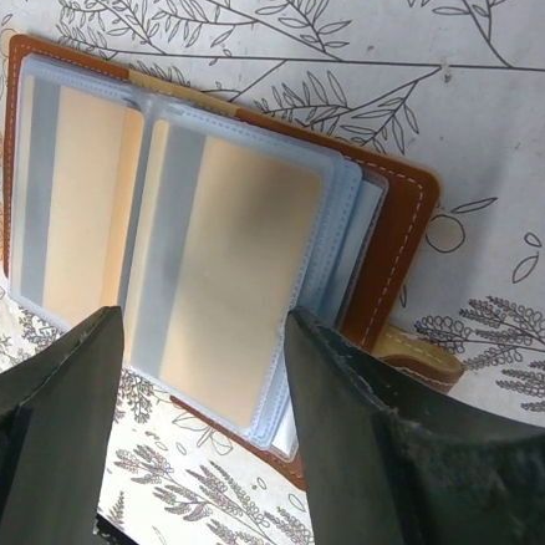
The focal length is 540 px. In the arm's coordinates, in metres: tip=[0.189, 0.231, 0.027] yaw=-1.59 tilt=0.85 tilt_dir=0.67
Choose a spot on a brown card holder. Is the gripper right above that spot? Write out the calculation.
Brown card holder: at (426, 361)
Going straight down, the gripper lands at: (231, 304)
Gap right in the picture ≈ 0.054 m
Gap up in the picture ≈ -0.007 m
Picture right, in the arm's axes = (cos(yaw), sin(yaw)) = (cos(-1.59), sin(-1.59)) = (-0.019, -1.000)
Picture up, in the arm's axes = (-sin(yaw), cos(yaw)) = (1.000, -0.019)
Move = gap right * picture right + gap up * picture up = 0.054 * (-0.019, -1.000) + (-0.007) * (1.000, -0.019) = (-0.008, -0.054) m
Goal = tip + move = (0.189, 0.231) + (-0.008, -0.054) = (0.181, 0.177) m
Length of the move = sqrt((-0.008)^2 + (-0.054)^2) = 0.055 m
Lined up (within 0.02 m)? 0.055 >= 0.02, so no
